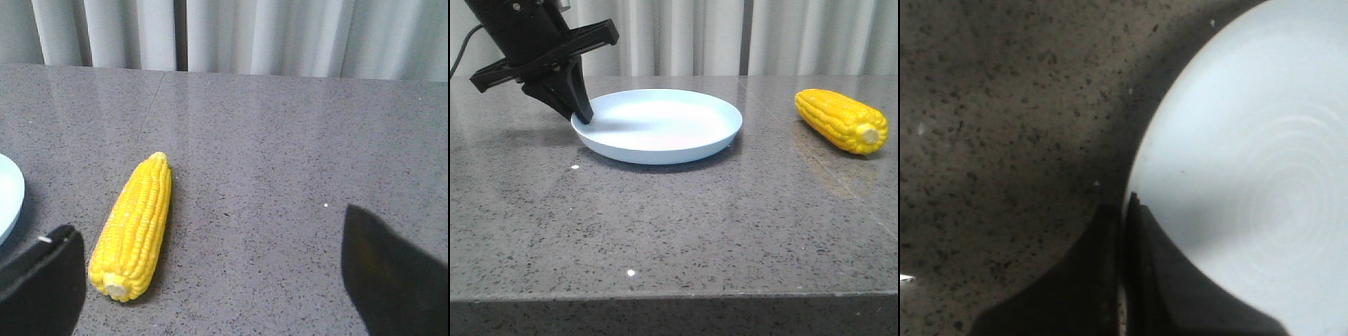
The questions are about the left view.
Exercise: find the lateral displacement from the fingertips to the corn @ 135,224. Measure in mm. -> Left by 64 millimeters.
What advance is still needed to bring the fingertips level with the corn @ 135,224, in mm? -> 186 millimeters.
